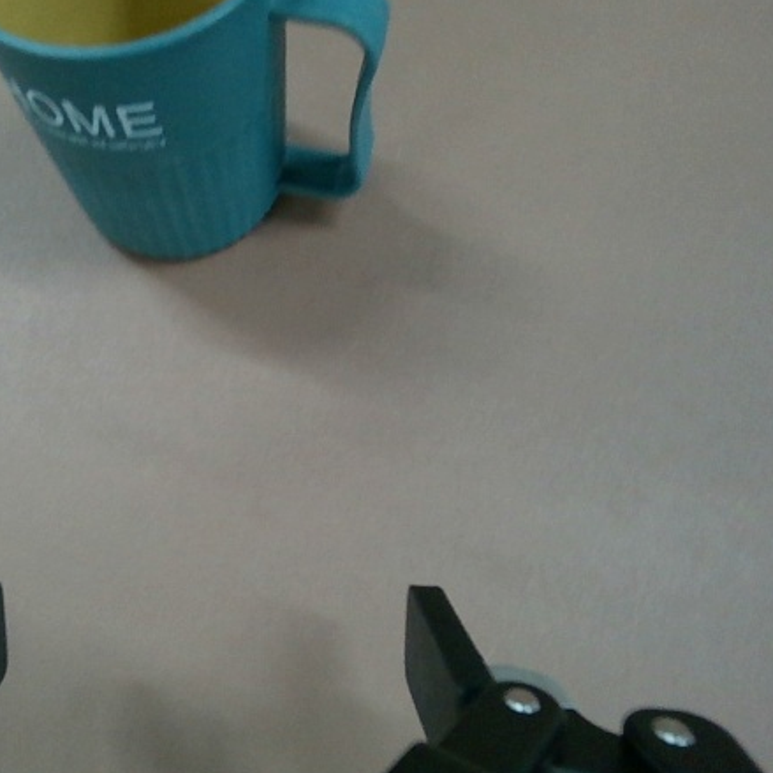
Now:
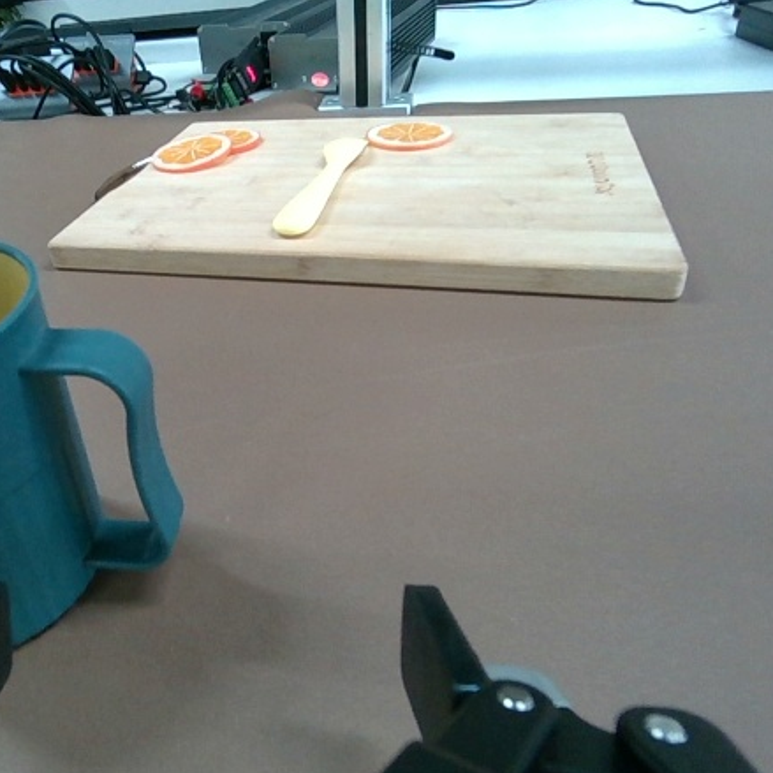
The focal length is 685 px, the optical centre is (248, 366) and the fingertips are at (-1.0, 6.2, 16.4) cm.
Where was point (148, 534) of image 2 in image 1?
[337, 167]
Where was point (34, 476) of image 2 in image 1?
[260, 115]
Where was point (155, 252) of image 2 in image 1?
out of view
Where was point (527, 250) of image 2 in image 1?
out of view
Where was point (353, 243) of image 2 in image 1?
out of view
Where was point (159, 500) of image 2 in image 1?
[362, 143]
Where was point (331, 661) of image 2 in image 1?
[485, 294]
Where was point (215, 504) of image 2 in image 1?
[392, 134]
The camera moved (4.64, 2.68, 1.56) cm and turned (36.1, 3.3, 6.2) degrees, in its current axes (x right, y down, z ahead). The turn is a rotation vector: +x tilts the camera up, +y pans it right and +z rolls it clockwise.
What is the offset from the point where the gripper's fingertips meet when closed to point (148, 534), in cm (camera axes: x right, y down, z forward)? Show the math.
Same point in image 1: (337, 167)
Lens distortion: small
With the camera's turn undone = (337, 167) rotated by (-36.1, -3.3, -6.2) degrees = (299, 606)
Shift in x = 299 − 148 = 151 px
Pixels from centre = 299 − 248 = 51 px
Depth = (focal length × move right − pixels from centre × move ahead) / shift = (685 × 4.64 − 51 × 1.56) / 151 = (3178.4 − 79.56) / 151 = 3098.84 / 151 = 20.5 cm
Right of the camera = (x − centre x) × depth / focal length = (148 − 248) × 20.5 / 685 = -3.0 cm
Down from the camera = (y − centre y) × depth / focal length = (534 − 366) × 20.5 / 685 = 5.0 cm
From the fingertips = (right, down, depth) − fingertips = (-3.0, 5.0, 20.5) − (-1.0, 6.2, 16.4) = (-2.0, -1.2, 4.1) cm
Would closing now pinch that exact spot? no
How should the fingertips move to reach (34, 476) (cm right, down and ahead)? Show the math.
Same point in image 1: (260, 115)
Lens distortion: small
With the camera's turn undone = (260, 115) rotated by (-36.1, -3.3, -6.2) degrees = (217, 564)
Shift in x = 217 − 34 = 183 px
Pixels from centre = 217 − 248 = -31 px
Depth = (focal length × move right − pixels from centre × move ahead) / shift = (685 × 4.64 − (-31) × 1.56) / 183 = (3178.4 − (-48.36)) / 183 = 3226.76 / 183 = 17.6 cm
Right of the camera = (x − centre x) × depth / focal length = (34 − 248) × 17.6 / 685 = -5.5 cm
Down from the camera = (y − centre y) × depth / focal length = (476 − 366) × 17.6 / 685 = 2.8 cm
From the fingertips = (right, down, depth) − fingertips = (-5.5, 2.8, 17.6) − (-1.0, 6.2, 16.4) = (-4.5, -3.4, 1.2) cm
Would closing now pinch that exact spot? no
